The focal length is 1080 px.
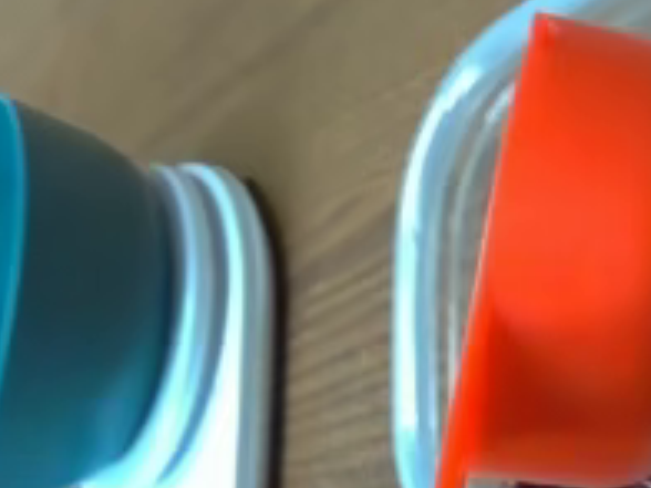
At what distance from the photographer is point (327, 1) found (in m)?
0.456

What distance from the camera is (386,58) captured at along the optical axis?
40.3cm

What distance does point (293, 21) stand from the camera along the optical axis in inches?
18.94

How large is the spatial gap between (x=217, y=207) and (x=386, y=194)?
8.7 centimetres

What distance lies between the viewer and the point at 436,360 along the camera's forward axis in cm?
22.0

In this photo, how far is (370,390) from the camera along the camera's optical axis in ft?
1.211

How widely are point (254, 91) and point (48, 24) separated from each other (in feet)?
1.305

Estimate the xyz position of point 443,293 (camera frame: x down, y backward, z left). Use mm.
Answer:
(10, -224, -25)

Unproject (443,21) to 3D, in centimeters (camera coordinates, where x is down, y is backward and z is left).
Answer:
(-7.7, -37.7, -4.2)

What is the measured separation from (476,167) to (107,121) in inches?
18.92

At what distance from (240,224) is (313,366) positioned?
6.7cm

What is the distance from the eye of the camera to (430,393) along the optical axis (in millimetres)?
218

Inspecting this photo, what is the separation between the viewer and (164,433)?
419mm

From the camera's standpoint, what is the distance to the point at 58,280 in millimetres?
383

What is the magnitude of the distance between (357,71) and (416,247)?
0.206m

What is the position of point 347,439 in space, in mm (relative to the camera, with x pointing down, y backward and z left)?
(68, -376, -8)

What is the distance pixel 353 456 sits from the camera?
370 mm
